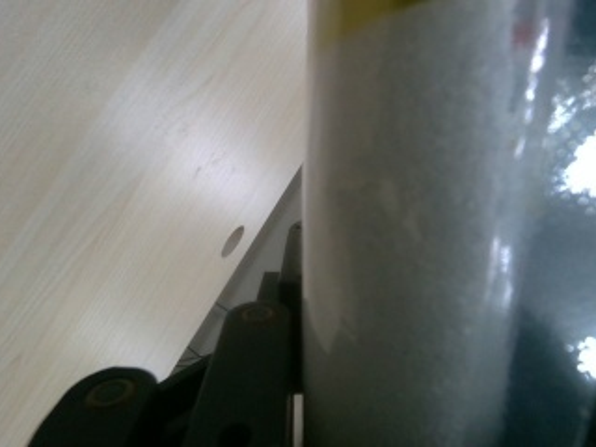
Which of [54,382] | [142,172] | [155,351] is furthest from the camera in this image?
[155,351]

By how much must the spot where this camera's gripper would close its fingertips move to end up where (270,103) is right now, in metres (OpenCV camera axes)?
(-0.044, -0.136, 0.327)

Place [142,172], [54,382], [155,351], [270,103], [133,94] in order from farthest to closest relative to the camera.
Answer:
[155,351] → [270,103] → [54,382] → [142,172] → [133,94]

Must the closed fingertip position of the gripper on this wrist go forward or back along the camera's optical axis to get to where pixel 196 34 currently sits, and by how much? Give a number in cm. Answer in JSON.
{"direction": "forward", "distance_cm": 16.2}

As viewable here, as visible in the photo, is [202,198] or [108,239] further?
[202,198]

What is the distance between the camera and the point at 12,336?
275 mm

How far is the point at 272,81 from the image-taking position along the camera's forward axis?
1.352 feet

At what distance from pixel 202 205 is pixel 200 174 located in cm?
4.9

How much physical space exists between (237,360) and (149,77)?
0.24 m

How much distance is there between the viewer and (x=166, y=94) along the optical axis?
280mm

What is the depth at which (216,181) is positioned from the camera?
1.399ft

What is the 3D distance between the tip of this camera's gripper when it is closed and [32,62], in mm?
171

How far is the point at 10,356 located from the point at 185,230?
0.18 m

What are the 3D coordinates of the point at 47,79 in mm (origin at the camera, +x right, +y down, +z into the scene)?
(-117, -68, 196)

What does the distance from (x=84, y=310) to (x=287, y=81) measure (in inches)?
11.64

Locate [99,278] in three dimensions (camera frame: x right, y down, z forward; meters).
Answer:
(-0.156, 0.044, 0.330)

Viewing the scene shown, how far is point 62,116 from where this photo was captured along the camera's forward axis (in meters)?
0.21

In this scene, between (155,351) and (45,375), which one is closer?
(45,375)

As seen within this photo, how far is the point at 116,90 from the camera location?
23.8 cm

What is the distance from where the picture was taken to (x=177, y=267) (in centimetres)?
45.6

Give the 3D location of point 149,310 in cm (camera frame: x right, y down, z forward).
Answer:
(-16.0, 9.4, 45.0)

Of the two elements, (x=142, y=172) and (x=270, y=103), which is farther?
(x=270, y=103)

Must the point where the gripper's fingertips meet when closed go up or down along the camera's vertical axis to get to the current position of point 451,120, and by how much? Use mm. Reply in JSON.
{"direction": "up", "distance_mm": 20}

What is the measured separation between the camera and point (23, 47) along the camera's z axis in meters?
0.18

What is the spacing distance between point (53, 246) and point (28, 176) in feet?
0.20

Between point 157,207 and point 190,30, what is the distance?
14.6cm

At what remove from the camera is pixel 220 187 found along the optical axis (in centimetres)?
44.0
